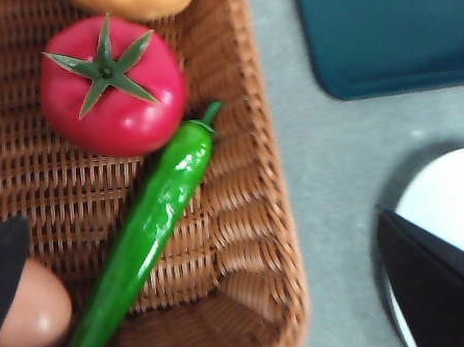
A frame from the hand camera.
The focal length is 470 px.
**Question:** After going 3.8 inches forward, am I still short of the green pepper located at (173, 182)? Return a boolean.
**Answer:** True

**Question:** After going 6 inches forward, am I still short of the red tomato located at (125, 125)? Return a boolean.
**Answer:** False

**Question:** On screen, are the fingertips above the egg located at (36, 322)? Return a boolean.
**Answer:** True

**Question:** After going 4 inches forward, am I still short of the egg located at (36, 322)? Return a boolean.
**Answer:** False

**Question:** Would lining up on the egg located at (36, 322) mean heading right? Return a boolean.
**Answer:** False

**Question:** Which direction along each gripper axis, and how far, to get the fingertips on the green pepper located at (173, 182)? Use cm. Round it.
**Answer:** 2 to the left; 6 down; 14 forward

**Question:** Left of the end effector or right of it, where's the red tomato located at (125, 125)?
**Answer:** left

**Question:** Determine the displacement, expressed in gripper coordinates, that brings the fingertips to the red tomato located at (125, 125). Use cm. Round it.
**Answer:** 4 to the left; 2 down; 12 forward

